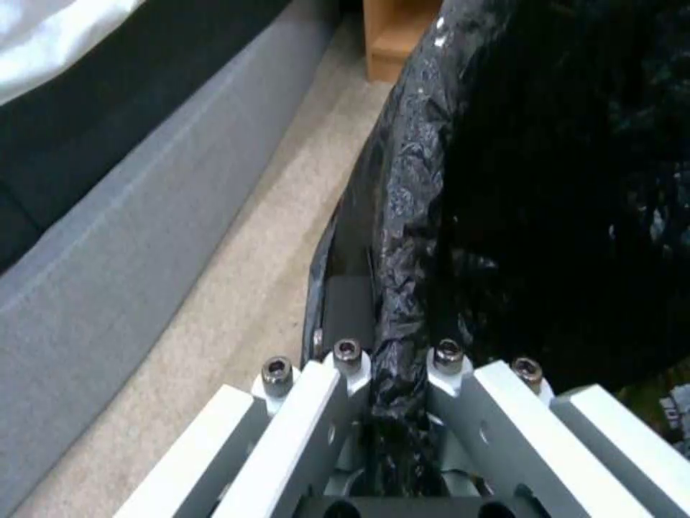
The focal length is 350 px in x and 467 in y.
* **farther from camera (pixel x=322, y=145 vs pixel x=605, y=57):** pixel x=322, y=145
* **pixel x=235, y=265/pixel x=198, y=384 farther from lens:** pixel x=235, y=265
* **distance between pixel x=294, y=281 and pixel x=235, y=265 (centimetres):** 11.4
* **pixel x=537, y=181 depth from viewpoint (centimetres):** 19.0
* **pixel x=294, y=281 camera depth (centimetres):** 57.2
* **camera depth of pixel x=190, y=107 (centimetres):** 54.0
